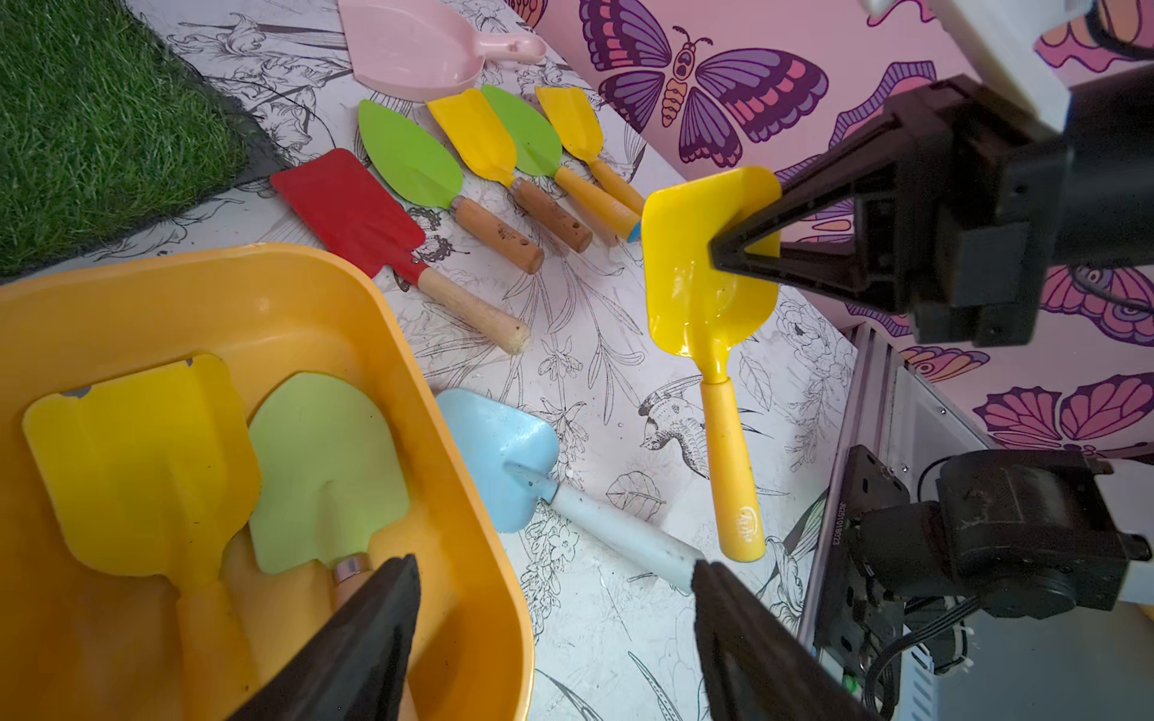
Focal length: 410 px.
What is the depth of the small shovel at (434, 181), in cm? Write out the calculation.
True size ≈ 18.6 cm
Edges: (358, 118), (539, 268)
Size in pixels = √((539 − 358)² + (268 − 118)²) = 235 px
Distance = focal length × true size / size in pixels = 410 × 18.6 / 235 = 32.5 cm
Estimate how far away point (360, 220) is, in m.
0.287
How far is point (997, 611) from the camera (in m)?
0.264
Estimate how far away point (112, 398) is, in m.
0.182
